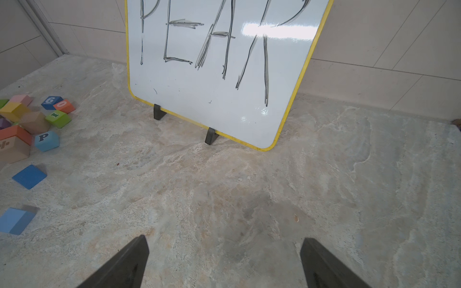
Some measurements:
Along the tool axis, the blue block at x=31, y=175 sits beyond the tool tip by 17 centimetres.
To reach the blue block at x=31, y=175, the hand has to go left.
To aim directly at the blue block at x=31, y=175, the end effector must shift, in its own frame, down.
